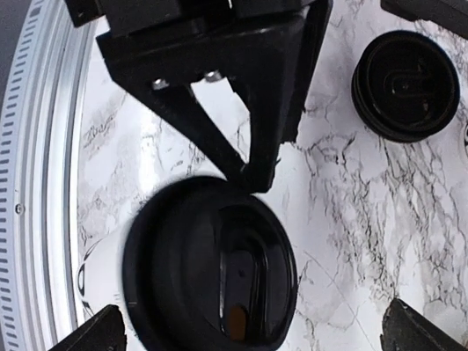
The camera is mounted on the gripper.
If a wipe transition reveals the image starting from the right edge, is the gripper revealed before or after the marble? after
Which edge of the image, right or left, is the gripper closer to than the marble is? left
With the camera held level facing south, which way from centre lies the black lid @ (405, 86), west or east? west
Would the centre of the photo get closer to the black lid if the black lid were nudged slightly leftward? yes
